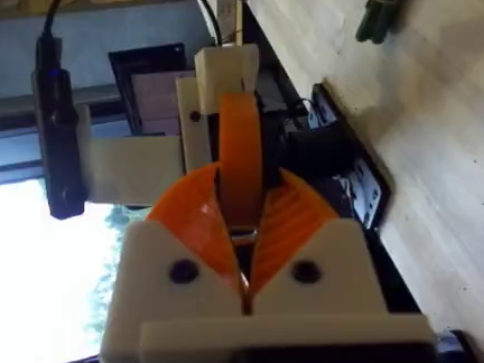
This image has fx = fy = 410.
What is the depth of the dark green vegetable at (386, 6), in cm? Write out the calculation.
True span ≈ 3.0 cm
Opposite edges: (367, 0), (400, 10)
Span in the image = √((400 - 367)² + (10 - 0)²) = 34 px
Depth = focal length × true span / span in the image = 410 × 3.0 / 34 = 36.2 cm
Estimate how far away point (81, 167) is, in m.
0.357
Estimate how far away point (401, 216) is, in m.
0.396
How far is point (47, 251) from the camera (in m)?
2.971
